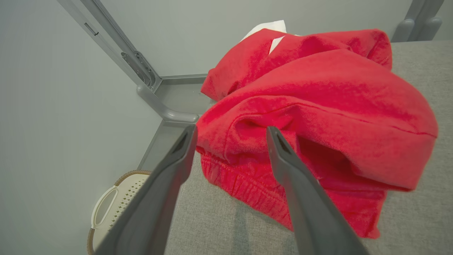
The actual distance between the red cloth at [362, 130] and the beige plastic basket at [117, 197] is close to six hundred thirty-six millimetres.
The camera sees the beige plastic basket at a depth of five hundred twenty-four millimetres.
